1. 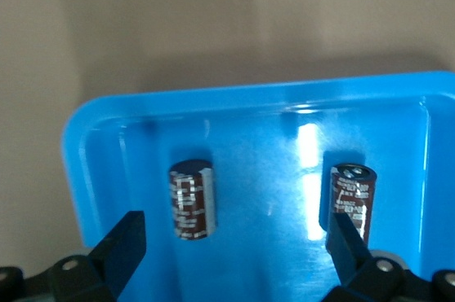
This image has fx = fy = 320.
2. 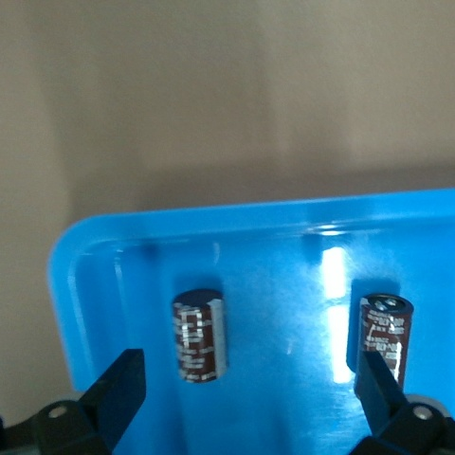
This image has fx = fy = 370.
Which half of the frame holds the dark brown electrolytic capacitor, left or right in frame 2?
right
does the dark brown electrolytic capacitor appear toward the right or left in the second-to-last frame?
right
